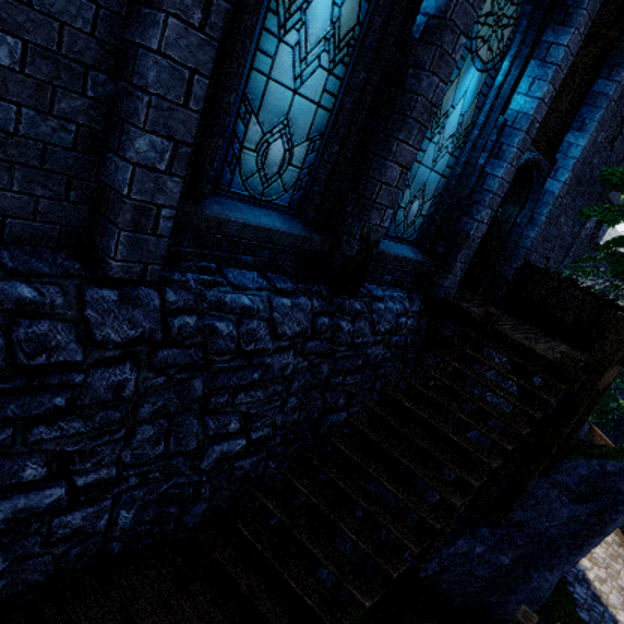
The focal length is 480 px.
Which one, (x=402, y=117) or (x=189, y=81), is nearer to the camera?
(x=189, y=81)

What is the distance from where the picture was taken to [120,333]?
4028 millimetres

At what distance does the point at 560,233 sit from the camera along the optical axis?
1299cm

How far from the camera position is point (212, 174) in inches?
185

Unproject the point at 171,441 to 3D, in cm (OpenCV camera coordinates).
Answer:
(-143, 136, 492)

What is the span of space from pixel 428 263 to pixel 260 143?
405 cm

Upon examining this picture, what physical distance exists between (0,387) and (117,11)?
2.69 metres

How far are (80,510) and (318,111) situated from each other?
15.0 feet

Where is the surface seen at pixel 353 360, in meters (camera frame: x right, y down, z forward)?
(0.60, 0.73, 6.79)

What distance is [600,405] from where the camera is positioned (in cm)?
2487

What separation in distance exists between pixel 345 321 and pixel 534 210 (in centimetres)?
628

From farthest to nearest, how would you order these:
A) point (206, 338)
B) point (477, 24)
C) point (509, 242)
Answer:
point (509, 242) → point (477, 24) → point (206, 338)

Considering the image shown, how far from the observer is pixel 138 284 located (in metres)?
4.37

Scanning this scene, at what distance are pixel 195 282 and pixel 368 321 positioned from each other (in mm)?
2847

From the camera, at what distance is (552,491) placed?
9853 mm

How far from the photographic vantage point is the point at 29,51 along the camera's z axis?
11.2 feet

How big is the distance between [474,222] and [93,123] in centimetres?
613

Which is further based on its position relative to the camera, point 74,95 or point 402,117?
point 402,117

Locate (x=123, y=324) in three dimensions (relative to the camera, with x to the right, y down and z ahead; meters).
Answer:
(-1.51, 0.13, 4.02)

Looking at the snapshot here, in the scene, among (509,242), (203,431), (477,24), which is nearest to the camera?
(203,431)

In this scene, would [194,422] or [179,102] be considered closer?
[179,102]

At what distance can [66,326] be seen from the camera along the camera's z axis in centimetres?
375

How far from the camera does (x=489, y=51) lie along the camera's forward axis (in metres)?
6.97
